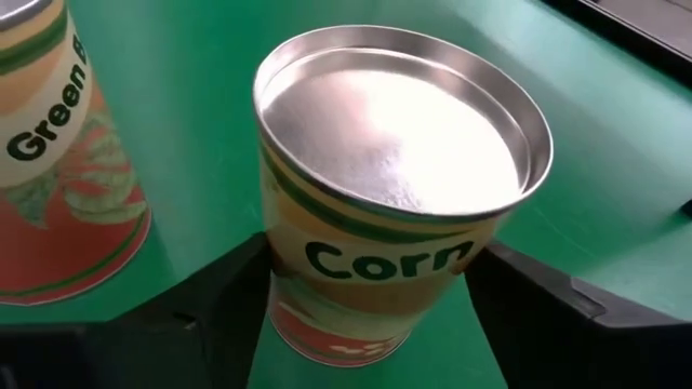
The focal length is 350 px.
what depth is the Corn can located at (400, 141) at
Answer in cm. Format: JSON
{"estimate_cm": 8.1}
What depth does the camera see the surface at (58, 86) at (cm)? Format: JSON
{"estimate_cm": 9.1}
Estimate depth: the surface at (617, 309). Answer in cm. Format: JSON
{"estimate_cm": 6.2}
What depth would a depth sensor at the camera report for the surface at (231, 126) (cm)? Format: JSON
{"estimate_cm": 21.9}
